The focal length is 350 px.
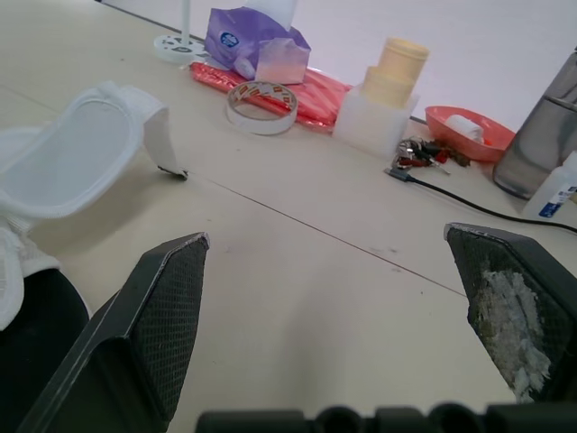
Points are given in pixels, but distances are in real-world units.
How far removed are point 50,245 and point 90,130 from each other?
7.1 centimetres

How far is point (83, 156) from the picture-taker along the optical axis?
0.595 ft

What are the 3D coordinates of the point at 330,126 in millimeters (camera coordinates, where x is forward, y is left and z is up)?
(447, -50, 117)

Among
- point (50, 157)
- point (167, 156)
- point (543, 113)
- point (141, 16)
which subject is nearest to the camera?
point (50, 157)

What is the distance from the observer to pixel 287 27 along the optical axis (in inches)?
18.12

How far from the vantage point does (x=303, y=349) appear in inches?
7.46

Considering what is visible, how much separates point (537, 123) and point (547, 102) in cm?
2.3

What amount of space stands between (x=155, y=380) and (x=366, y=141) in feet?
1.310

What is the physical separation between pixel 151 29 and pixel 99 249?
57.1 cm

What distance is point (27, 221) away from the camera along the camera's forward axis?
17.0 centimetres

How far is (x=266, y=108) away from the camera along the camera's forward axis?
451 millimetres

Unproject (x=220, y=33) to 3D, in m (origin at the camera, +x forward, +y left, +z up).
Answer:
(0.466, 0.095, 0.249)

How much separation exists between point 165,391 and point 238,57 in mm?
465

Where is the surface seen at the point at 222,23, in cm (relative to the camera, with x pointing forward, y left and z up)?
(46.5, 9.3, 26.1)

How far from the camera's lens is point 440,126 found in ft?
1.546

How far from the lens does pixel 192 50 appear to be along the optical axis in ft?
1.750

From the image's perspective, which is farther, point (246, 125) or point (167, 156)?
point (246, 125)

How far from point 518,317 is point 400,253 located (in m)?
0.220

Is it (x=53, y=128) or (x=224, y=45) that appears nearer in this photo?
(x=53, y=128)

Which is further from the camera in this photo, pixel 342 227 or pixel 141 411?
pixel 342 227

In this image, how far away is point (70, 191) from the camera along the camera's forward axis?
17.7 cm

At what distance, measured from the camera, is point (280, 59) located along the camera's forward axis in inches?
18.65

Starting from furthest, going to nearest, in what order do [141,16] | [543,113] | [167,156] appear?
[141,16] → [543,113] → [167,156]
